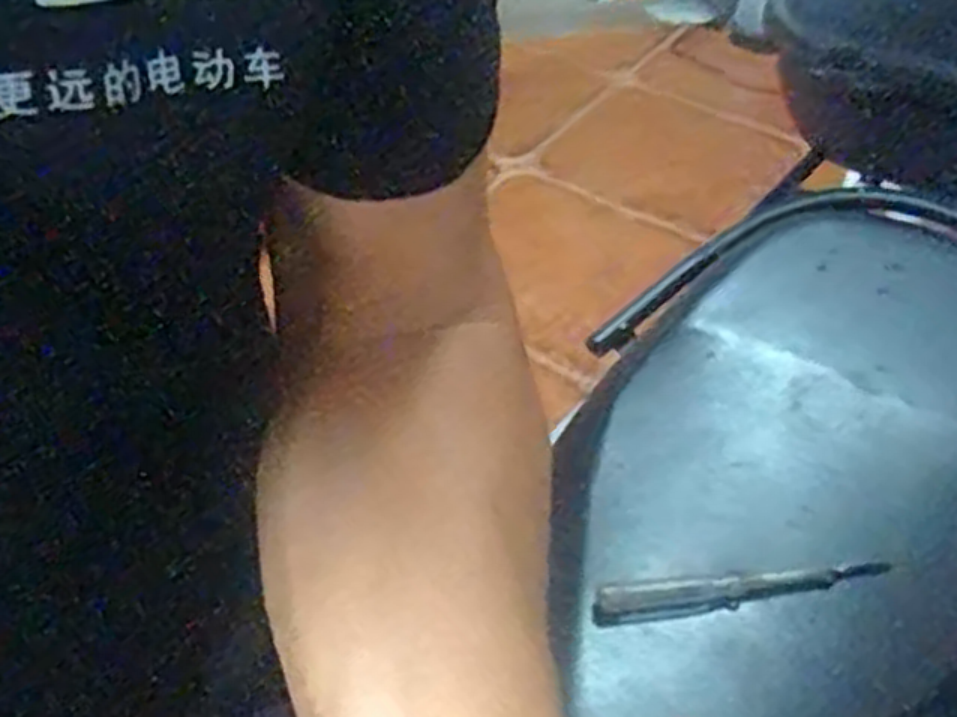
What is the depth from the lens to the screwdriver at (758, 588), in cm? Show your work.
Edges: (595, 597), (889, 570)
Actual span across the line of sight ≈ 16.4 cm
Span in pixels = √((889 − 595)² + (597 − 570)²) = 295 px
Focal length ≈ 1020 px
Depth = focal length × actual span / span in pixels = 1020 × 16.4 / 295 = 56.7 cm
